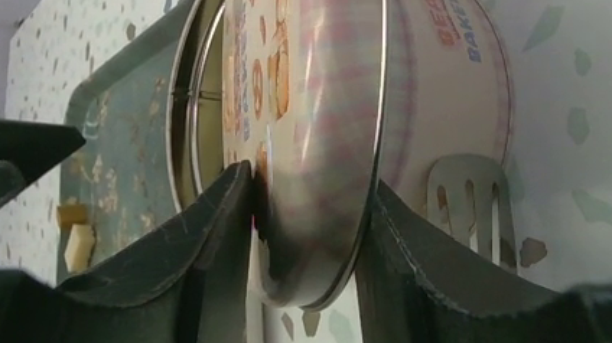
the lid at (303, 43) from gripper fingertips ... 5.5 centimetres
